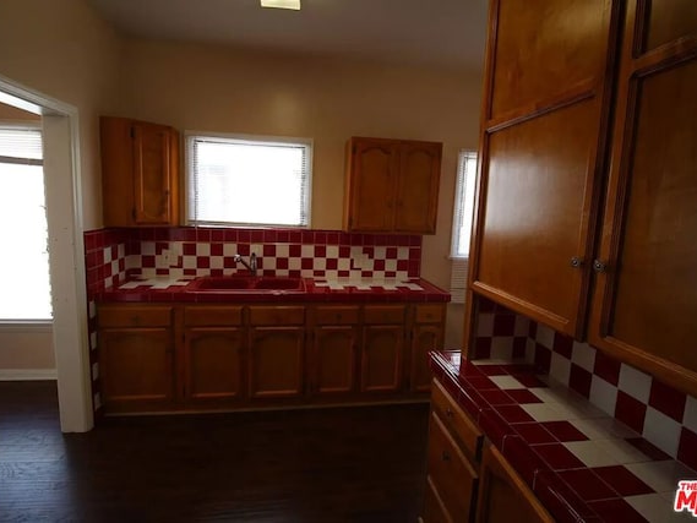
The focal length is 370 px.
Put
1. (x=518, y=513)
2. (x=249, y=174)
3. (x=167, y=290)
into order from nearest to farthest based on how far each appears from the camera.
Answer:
(x=518, y=513), (x=167, y=290), (x=249, y=174)

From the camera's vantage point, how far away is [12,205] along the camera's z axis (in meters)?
2.86

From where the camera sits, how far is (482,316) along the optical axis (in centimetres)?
156

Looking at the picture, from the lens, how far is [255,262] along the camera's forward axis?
3000 millimetres

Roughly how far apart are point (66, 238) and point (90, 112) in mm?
830

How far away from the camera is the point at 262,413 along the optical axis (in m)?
2.65

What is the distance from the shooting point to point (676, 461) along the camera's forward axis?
3.34 feet

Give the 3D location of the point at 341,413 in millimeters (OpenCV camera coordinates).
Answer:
(-55, 1110, 2701)

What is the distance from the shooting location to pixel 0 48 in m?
1.56

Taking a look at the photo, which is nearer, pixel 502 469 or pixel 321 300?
pixel 502 469

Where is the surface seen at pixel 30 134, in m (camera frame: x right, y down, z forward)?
(-2.43, -0.97, 2.77)

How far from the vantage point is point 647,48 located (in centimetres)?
84

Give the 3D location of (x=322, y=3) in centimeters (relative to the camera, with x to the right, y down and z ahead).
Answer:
(-15, -151, 216)

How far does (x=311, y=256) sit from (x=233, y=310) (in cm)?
84

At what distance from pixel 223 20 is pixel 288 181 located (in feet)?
3.80

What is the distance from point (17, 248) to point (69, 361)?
134 cm

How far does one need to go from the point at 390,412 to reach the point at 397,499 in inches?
33.4

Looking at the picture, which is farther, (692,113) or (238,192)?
(238,192)

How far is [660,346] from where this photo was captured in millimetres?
812

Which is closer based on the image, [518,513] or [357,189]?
[518,513]

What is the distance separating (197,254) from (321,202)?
109cm

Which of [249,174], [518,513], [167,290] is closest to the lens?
[518,513]

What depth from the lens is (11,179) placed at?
2828 millimetres
